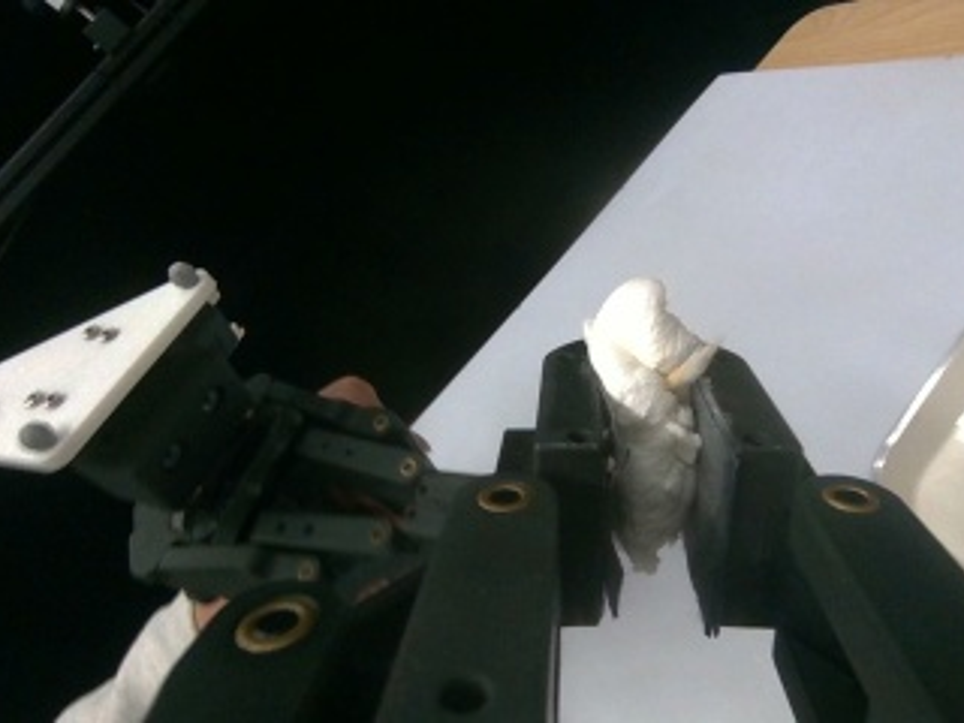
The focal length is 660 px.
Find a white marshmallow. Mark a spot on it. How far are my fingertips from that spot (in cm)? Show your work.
Where the fingertips would meet: pixel (626, 399), depth: about 11.2 cm
White marshmallow: pixel (646, 438), depth: about 9.0 cm
Forward = object depth - fingertip depth = 9.0 - 11.2 = -2.2 cm
Right of the fingertips: about 0.1 cm
Down from the fingertips: about 0.4 cm
Total distance = sqrt(forward^2 + right^2 + down^2) = sqrt((-2.2)^2 + 0.1^2 + 0.4^2) = 2.2 cm
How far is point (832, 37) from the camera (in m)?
0.50
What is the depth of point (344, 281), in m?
0.90
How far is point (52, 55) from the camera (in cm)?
71.0
